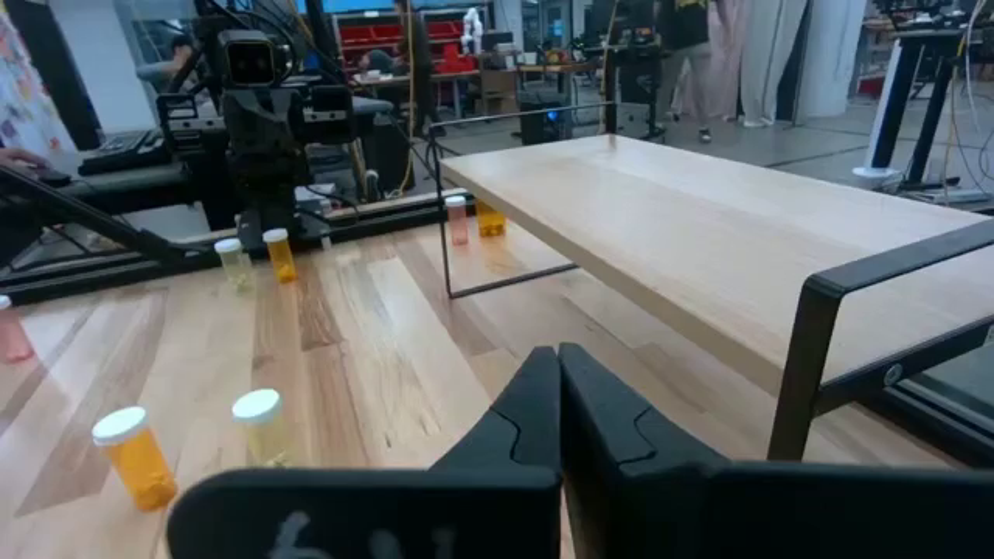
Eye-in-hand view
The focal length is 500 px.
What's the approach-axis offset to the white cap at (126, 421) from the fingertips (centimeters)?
14.8 cm
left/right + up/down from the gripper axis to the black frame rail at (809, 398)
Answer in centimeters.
8.0 cm right, 2.8 cm down
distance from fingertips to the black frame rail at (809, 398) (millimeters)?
90 mm
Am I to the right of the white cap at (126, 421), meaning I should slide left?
Yes
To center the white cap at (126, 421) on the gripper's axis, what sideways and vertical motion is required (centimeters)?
23.2 cm left, 12.4 cm down
